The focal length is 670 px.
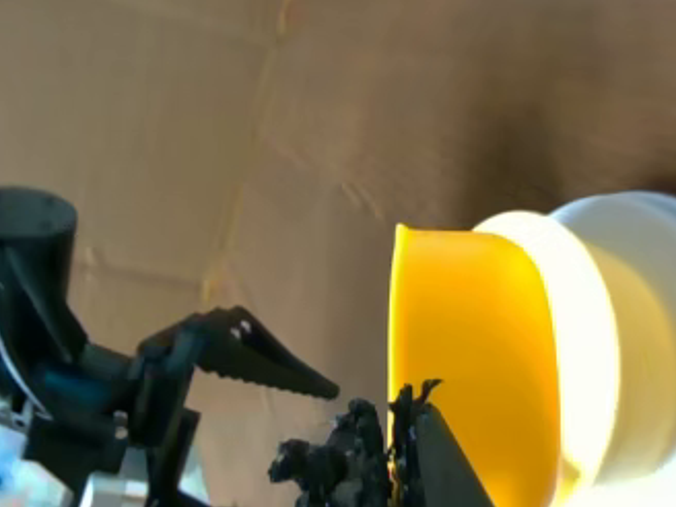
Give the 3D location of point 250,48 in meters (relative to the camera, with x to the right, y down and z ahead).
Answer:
(-0.127, -0.299, 0.966)

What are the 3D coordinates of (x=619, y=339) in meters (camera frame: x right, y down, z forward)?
(0.089, 0.027, 0.209)

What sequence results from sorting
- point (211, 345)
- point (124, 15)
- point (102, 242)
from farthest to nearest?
point (102, 242), point (124, 15), point (211, 345)

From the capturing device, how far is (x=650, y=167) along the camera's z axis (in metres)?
0.308

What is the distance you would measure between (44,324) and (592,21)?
1.106 feet

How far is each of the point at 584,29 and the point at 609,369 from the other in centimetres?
23.4

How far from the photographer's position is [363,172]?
61.1cm

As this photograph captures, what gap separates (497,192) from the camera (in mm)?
416

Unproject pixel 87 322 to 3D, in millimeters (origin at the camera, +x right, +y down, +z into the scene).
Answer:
(-377, 103, 1035)

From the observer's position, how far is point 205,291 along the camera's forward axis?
1070 millimetres

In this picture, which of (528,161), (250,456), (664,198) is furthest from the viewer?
(250,456)

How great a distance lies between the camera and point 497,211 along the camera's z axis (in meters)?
0.413

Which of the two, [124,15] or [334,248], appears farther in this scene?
[124,15]

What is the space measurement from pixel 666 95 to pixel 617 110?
1.16 inches

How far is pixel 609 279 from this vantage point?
0.221m

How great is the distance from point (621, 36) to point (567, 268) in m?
0.177

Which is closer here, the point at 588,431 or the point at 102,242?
the point at 588,431

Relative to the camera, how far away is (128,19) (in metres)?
0.908

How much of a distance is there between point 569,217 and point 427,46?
0.290 meters

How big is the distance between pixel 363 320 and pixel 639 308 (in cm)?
34.1

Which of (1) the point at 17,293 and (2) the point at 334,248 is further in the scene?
(2) the point at 334,248

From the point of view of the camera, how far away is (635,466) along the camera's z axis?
0.737 ft

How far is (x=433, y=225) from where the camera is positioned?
0.478 metres
